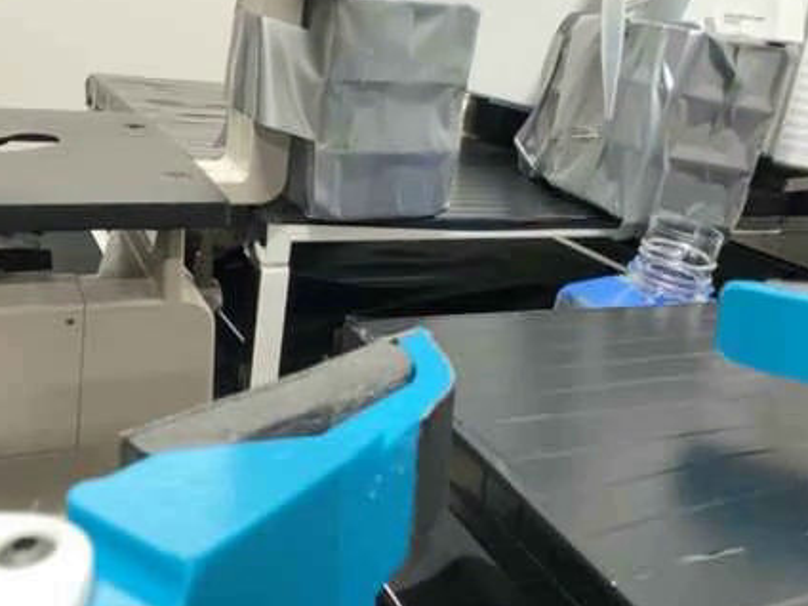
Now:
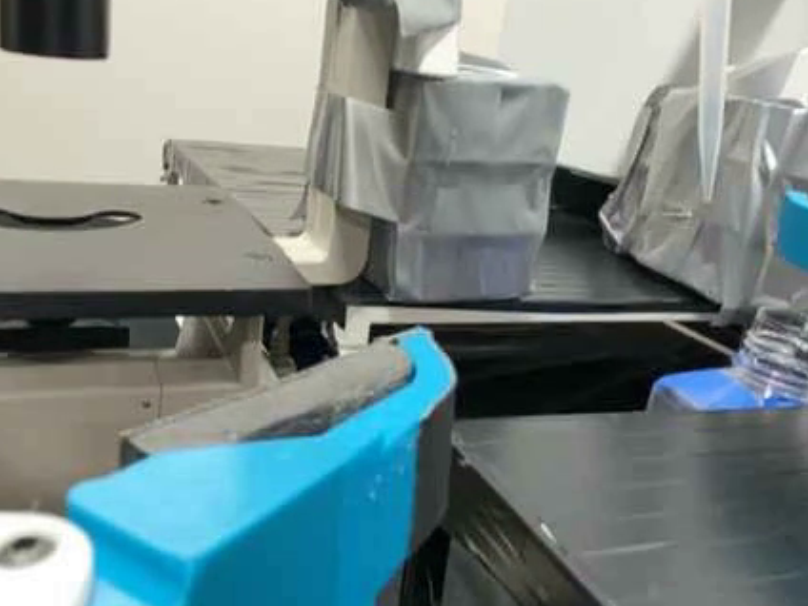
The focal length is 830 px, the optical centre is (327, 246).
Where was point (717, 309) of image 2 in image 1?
[618, 224]
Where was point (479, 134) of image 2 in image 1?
[393, 53]
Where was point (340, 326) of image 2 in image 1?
[261, 245]
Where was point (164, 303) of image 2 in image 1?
[85, 219]
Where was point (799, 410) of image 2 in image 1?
[687, 307]
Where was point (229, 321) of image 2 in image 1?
[151, 239]
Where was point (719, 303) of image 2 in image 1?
[620, 218]
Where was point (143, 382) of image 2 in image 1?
[67, 300]
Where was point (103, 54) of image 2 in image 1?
out of view
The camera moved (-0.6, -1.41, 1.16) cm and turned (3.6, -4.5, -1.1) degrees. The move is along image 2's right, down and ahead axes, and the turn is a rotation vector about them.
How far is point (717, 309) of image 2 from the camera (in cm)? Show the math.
Match in image 1: (618, 224)
Lens distortion: small
With the camera's turn undone = (618, 224) rotated by (-3.6, 4.5, 1.1) degrees = (694, 283)
Disparity in y = 283 - 309 = -26 px
Pixels from centre = 283 - 246 = 37 px
Depth = (focal length * move down - pixels from centre * move ahead) / disparity = (830 * (-1.41) - 37 * 1.16) / (-26) = (-1170.3 - 42.92) / (-26) = -1213.22 / (-26) = 46.7 cm
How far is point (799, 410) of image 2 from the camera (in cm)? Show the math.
Match in image 1: (687, 307)
Lens distortion: small
With the camera's turn undone = (687, 307) rotated by (-3.6, 4.5, 1.1) degrees = (768, 371)
Disparity in y = 371 - 410 = -39 px
Pixels from centre = 371 - 246 = 125 px
Depth = (focal length * move down - pixels from centre * move ahead) / disparity = (830 * (-1.41) - 125 * 1.16) / (-39) = (-1170.3 - 145) / (-39) = -1315.3 / (-39) = 33.7 cm
